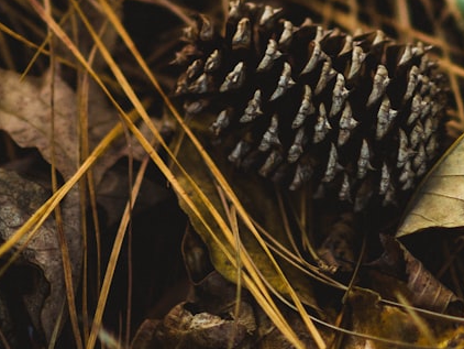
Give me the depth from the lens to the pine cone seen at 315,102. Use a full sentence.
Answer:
From the lens, the pine cone seen at 315,102 is about 20.3 cm away.
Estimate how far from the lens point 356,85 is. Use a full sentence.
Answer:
The camera sees point 356,85 at a depth of 20.6 cm.
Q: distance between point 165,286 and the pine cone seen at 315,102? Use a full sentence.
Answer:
Measured point to point, point 165,286 and the pine cone seen at 315,102 are 6.7 cm apart.
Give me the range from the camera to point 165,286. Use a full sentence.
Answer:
The estimated depth of point 165,286 from the camera is 21.7 cm.
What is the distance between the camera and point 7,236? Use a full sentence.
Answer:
Measured from the camera, point 7,236 is 20.2 cm away.
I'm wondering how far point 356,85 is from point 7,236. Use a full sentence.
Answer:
Measured in 3D, the distance from point 7,236 to point 356,85 is 9.9 cm.
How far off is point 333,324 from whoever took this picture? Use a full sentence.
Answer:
Along the camera's viewing axis, point 333,324 is 20.2 cm out.
